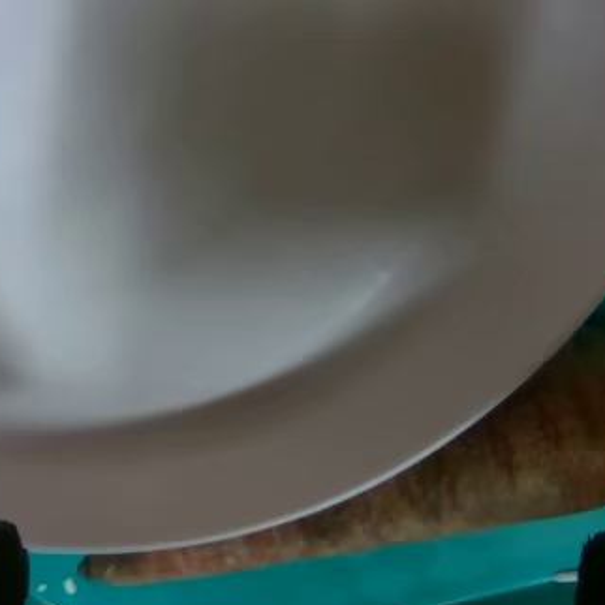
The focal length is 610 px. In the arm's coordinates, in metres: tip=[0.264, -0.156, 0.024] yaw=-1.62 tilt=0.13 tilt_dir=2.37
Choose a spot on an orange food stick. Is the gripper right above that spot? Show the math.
Orange food stick: at (585, 433)
Going straight down, the gripper lands at: (301, 526)
Gap right in the picture ≈ 0.038 m
Gap up in the picture ≈ 0.026 m
Picture right, in the arm's axes = (cos(yaw), sin(yaw)) = (cos(-1.62), sin(-1.62)) = (-0.049, -0.999)
Picture up, in the arm's axes = (-sin(yaw), cos(yaw)) = (0.999, -0.049)
Move = gap right · picture right + gap up · picture up = 0.038 · (-0.049, -0.999) + 0.026 · (0.999, -0.049) = (0.024, -0.039) m
Goal = tip + move = (0.264, -0.156) + (0.024, -0.039) = (0.288, -0.195) m
Distance to move = √(0.024² + (-0.039)²) = 0.046 m
Lined up (within 0.02 m)? 0.046 ≥ 0.02, so no
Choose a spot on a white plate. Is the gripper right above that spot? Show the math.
White plate: at (173, 247)
Going straight down, the gripper lands at: (301, 526)
Gap right in the picture ≈ -0.023 m
Gap up in the picture ≈ 0.039 m
Picture right, in the arm's axes = (cos(yaw), sin(yaw)) = (cos(-1.62), sin(-1.62)) = (-0.049, -0.999)
Picture up, in the arm's axes = (-sin(yaw), cos(yaw)) = (0.999, -0.049)
Move = gap right · picture right + gap up · picture up = -0.023 · (-0.049, -0.999) + 0.039 · (0.999, -0.049) = (0.040, 0.021) m
Goal = tip + move = (0.264, -0.156) + (0.040, 0.021) = (0.304, -0.135) m
Distance to move = √(0.040² + 0.021²) = 0.045 m
Lined up (within 0.02 m)? 0.045 ≥ 0.02, so no
